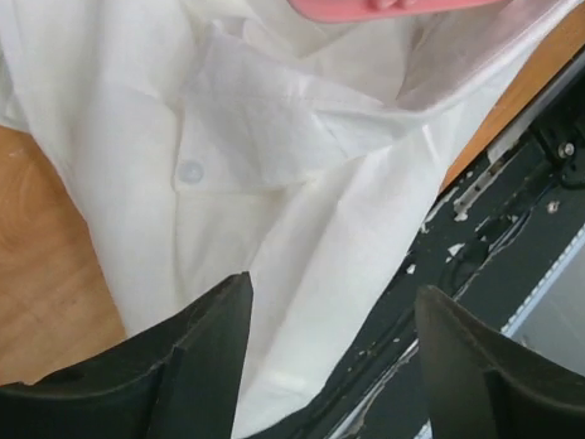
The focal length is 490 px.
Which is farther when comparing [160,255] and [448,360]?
[160,255]

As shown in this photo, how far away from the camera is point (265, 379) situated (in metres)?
0.223

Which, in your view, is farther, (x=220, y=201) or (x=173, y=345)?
(x=220, y=201)

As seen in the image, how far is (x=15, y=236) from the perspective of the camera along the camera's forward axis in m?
0.285

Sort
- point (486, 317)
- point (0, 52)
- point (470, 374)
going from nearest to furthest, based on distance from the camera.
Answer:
point (470, 374)
point (0, 52)
point (486, 317)

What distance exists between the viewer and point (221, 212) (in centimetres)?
25.5

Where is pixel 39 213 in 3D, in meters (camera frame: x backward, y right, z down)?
(-0.289, -0.142, -0.003)

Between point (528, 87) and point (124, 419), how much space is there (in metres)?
0.437

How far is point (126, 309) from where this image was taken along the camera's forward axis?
10.10 inches

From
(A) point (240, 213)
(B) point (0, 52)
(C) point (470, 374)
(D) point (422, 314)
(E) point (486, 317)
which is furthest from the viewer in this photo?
(E) point (486, 317)

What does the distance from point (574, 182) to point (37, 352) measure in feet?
1.366

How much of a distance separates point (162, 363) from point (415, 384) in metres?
0.318

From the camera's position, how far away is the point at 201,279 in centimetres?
25.8

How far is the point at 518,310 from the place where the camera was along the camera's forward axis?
0.397 m

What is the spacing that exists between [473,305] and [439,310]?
0.292 metres

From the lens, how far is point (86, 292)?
0.296 metres

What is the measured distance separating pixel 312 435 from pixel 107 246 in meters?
0.190

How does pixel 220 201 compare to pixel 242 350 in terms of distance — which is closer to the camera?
pixel 242 350

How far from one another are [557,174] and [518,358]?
0.381m

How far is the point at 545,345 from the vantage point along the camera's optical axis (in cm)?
40.6

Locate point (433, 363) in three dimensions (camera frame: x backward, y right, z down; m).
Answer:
(-0.119, 0.035, 0.036)

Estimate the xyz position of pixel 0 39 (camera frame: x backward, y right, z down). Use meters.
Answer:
(-0.270, -0.152, -0.094)

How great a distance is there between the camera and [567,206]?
1.372 feet
